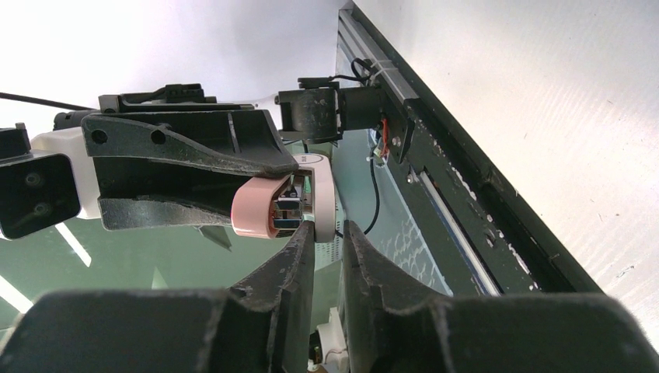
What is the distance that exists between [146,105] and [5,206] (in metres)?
0.086

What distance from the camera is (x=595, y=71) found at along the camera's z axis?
7.36 inches

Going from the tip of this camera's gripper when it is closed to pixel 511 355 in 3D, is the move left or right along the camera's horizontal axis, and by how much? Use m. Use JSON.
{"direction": "right", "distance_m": 0.018}

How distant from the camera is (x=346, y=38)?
665mm

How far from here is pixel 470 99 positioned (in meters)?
0.303

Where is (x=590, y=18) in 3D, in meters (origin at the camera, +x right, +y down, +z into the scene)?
(0.145, -0.095, 0.187)

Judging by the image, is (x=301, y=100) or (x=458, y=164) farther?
(x=301, y=100)

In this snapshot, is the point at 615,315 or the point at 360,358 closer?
the point at 615,315

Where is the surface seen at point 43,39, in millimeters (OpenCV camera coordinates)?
(-534, -272, 611)

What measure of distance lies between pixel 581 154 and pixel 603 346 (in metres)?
0.215

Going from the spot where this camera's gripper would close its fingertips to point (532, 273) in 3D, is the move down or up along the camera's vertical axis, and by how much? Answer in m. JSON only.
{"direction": "down", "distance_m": 0.049}

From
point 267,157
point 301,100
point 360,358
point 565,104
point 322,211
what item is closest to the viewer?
point 360,358

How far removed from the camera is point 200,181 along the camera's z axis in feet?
0.678

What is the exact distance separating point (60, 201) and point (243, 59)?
0.598m

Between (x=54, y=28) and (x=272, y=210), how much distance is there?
0.729m

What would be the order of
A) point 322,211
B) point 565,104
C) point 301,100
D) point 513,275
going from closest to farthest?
point 322,211 → point 565,104 → point 513,275 → point 301,100

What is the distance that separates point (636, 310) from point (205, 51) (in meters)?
0.751

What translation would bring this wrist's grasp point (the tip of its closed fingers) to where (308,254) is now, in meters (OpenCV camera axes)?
(-0.006, 0.004, -0.043)

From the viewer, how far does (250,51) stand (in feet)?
2.327

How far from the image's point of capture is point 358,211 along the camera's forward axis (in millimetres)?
722

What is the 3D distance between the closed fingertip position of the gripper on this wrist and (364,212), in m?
0.533

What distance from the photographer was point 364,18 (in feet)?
1.885

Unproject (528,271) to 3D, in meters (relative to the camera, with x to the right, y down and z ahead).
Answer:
(0.150, 0.065, 0.253)

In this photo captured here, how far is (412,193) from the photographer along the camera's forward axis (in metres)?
0.443

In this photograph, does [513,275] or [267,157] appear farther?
[513,275]

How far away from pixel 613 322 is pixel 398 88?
0.447 m

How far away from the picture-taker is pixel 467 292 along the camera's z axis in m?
0.336
